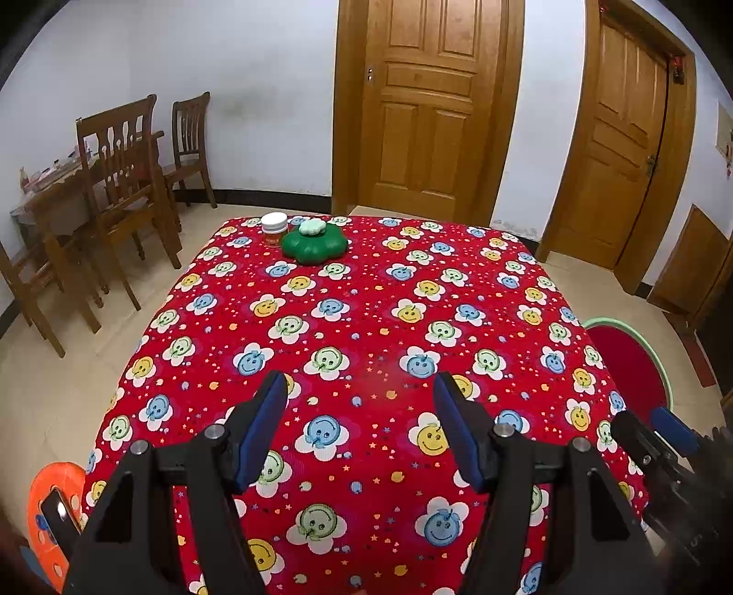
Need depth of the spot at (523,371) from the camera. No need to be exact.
about 25 cm
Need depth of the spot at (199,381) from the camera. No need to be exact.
about 23 cm
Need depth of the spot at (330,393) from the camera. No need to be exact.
about 23 cm
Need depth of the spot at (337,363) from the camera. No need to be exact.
about 26 cm
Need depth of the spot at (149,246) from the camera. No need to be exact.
about 147 cm
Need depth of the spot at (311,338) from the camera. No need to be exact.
about 28 cm
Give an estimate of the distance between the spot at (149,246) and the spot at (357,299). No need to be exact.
about 187 cm
